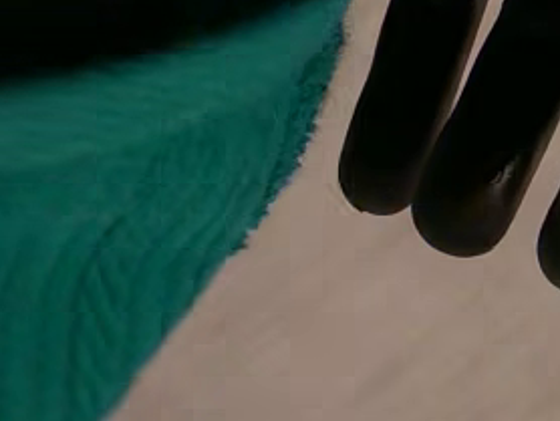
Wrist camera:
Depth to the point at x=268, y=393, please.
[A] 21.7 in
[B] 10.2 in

[A]

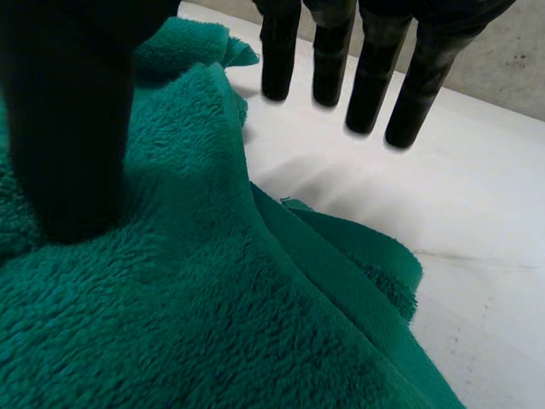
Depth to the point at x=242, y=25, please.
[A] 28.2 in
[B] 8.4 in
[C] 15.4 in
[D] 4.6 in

[A]

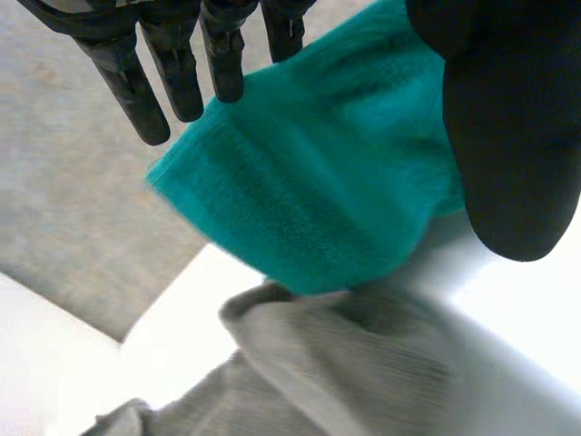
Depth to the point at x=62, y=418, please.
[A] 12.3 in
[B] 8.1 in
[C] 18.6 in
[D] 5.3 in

[C]

